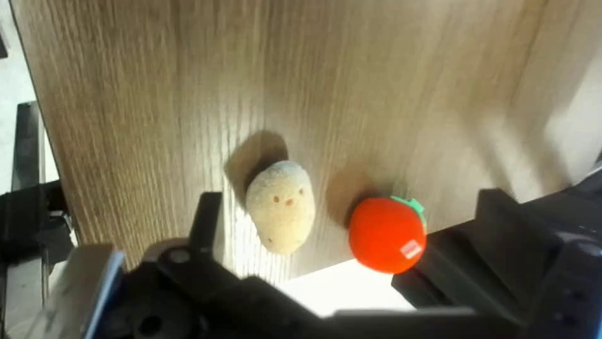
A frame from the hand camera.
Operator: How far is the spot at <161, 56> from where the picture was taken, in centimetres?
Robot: 21.1cm from the camera.
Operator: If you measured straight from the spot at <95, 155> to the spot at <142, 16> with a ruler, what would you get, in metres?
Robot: It comes to 0.073m.
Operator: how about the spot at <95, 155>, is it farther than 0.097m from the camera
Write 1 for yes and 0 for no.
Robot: 1
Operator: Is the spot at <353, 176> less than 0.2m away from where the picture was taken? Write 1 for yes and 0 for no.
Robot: 0
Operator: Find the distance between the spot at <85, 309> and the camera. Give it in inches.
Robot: 3.5in or so.
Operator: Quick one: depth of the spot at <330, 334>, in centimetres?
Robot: Estimated at 8.3cm.
